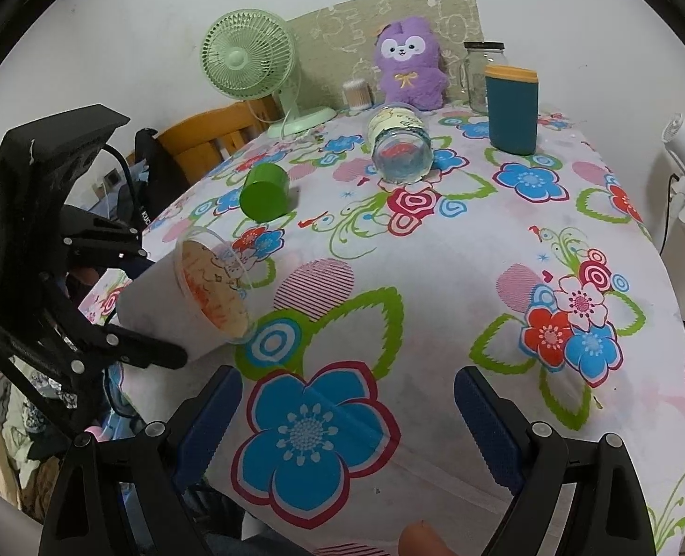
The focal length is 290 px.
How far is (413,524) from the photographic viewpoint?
0.276 ft

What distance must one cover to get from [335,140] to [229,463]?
1.546 feet

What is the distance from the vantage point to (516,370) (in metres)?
0.12

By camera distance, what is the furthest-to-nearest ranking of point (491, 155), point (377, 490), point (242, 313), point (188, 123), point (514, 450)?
point (188, 123)
point (491, 155)
point (242, 313)
point (377, 490)
point (514, 450)

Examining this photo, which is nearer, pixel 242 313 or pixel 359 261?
pixel 242 313

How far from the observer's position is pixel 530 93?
0.715ft

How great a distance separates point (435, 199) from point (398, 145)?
6.2 cm

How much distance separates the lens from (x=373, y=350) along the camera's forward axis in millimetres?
156

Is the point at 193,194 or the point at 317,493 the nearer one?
the point at 317,493

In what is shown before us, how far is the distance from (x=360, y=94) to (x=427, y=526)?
71.8 cm

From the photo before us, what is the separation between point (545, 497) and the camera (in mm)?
38

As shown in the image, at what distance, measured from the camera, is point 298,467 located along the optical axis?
0.12 meters

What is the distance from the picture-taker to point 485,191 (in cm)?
23.5

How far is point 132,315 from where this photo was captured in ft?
0.44

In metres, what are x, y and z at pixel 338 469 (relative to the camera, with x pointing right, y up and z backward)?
(-0.002, -0.089, -0.113)

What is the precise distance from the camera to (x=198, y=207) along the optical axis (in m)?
0.41

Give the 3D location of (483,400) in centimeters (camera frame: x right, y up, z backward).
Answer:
(4.8, -4.1, -8.2)

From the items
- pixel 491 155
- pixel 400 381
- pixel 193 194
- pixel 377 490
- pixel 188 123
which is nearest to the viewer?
pixel 377 490

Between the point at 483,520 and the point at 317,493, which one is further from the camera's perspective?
the point at 317,493

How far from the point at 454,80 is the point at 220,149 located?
0.79m

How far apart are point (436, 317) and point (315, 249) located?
0.12m

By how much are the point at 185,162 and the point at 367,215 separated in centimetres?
103.8

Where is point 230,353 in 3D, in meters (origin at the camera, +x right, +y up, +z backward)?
(-0.076, -0.051, -0.180)
